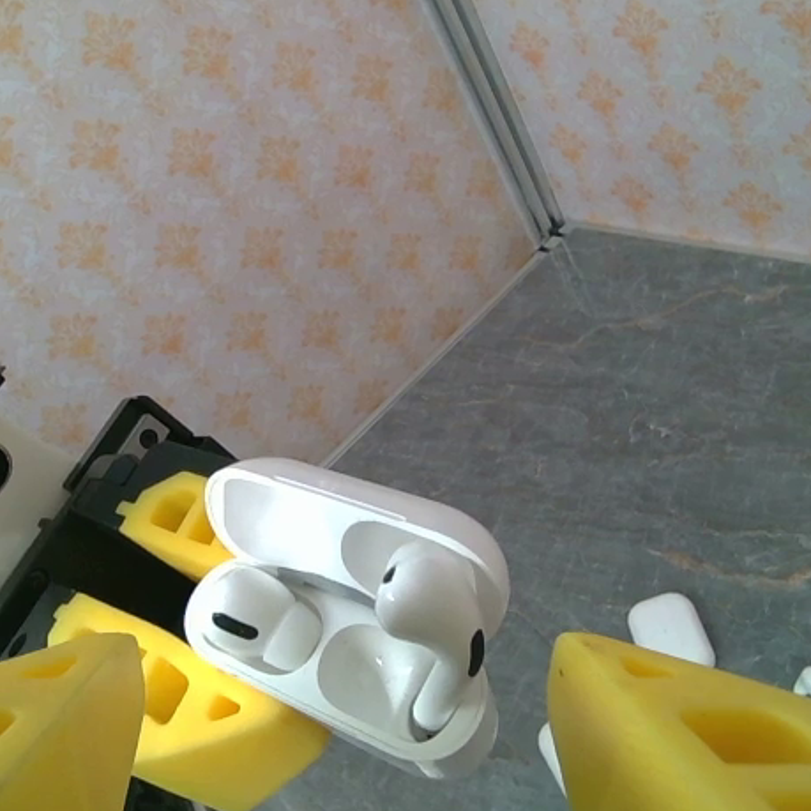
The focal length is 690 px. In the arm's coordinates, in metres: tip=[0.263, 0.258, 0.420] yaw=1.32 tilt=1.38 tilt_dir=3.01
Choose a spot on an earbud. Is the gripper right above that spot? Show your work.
Earbud: pixel (428, 608)
Spot straight below the gripper: (434, 745)
Offset right in the image ≈ 0.010 m
Offset up in the image ≈ 0.009 m
Image right, in the arm's axes = (cos(yaw), sin(yaw)) = (cos(1.32), sin(1.32)) = (0.248, 0.969)
Image up, in the arm's axes = (-sin(yaw), cos(yaw)) = (-0.969, 0.248)
Move = offset right × image right + offset up × image up = 0.010 × (0.248, 0.969) + 0.009 × (-0.969, 0.248) = (-0.006, 0.012) m
Goal = tip + move = (0.263, 0.258) + (-0.006, 0.012) = (0.257, 0.270) m
Length of the move = √((-0.006)² + 0.012²) = 0.013 m
Lined up (within 0.02 m)? 0.013 < 0.02, so yes
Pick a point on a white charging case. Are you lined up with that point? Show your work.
White charging case: pixel (322, 529)
Spot straight below the gripper: (434, 745)
Offset right in the image ≈ -0.006 m
Offset up in the image ≈ 0.029 m
Image right, in the arm's axes = (cos(yaw), sin(yaw)) = (cos(1.32), sin(1.32)) = (0.248, 0.969)
Image up, in the arm's axes = (-sin(yaw), cos(yaw)) = (-0.969, 0.248)
Move = offset right × image right + offset up × image up = -0.006 × (0.248, 0.969) + 0.029 × (-0.969, 0.248) = (-0.030, 0.001) m
Goal = tip + move = (0.263, 0.258) + (-0.030, 0.001) = (0.233, 0.259) m
Length of the move = √((-0.030)² + 0.001²) = 0.030 m
Lined up (within 0.02 m)? 0.030 ≥ 0.02, so no
